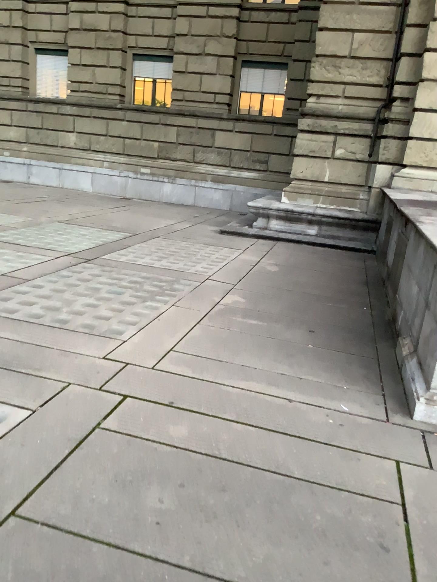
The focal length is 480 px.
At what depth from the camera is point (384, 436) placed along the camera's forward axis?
3012mm

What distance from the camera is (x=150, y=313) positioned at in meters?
4.74

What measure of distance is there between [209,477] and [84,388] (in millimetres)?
1146

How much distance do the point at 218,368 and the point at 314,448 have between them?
3.64ft

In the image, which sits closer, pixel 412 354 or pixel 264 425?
pixel 264 425

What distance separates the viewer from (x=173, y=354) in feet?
12.7

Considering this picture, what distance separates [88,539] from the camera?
199 centimetres

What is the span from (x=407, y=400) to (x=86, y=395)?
7.43ft

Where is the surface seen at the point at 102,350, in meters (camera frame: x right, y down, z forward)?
(-0.91, 0.52, 3.79)

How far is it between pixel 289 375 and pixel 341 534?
5.33 feet

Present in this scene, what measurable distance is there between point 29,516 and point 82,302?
9.66 ft

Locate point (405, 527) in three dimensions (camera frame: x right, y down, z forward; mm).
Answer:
(871, 1129, 2242)

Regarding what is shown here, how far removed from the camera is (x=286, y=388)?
351cm

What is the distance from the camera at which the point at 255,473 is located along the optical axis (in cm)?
254

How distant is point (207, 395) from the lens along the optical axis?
3291 mm

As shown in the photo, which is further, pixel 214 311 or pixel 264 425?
pixel 214 311

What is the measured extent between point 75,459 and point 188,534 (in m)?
0.74

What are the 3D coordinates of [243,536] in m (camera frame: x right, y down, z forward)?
(0.11, 1.10, 2.10)

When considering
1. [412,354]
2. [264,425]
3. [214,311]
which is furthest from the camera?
[214,311]

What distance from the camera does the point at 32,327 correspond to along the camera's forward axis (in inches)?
162

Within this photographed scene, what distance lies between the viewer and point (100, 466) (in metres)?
2.44

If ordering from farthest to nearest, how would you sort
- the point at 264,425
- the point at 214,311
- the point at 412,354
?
the point at 214,311 > the point at 412,354 > the point at 264,425
